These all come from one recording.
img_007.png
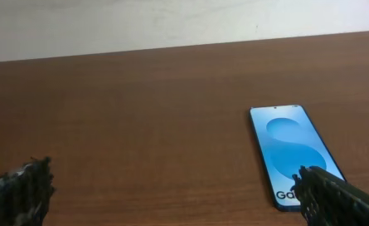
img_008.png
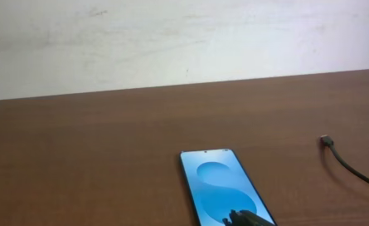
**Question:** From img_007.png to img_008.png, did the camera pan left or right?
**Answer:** right

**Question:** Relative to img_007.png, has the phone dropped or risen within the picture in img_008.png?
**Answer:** dropped

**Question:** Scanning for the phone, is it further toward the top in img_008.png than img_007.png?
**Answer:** no

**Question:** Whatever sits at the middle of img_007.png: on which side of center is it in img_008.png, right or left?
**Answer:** left

